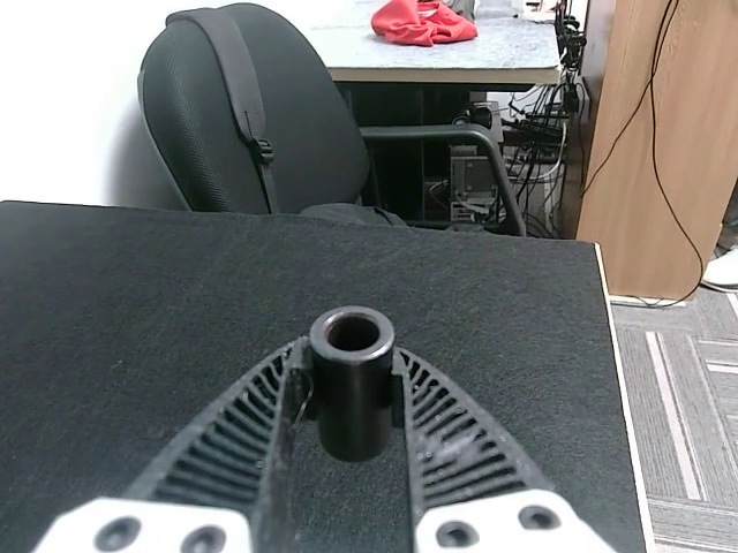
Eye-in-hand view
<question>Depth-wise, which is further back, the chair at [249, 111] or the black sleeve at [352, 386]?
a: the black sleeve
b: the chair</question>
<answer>b</answer>
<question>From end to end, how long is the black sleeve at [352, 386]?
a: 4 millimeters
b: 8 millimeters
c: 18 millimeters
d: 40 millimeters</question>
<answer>d</answer>
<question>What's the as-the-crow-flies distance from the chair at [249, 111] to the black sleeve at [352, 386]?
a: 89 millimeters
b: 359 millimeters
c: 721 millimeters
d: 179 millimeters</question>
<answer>c</answer>
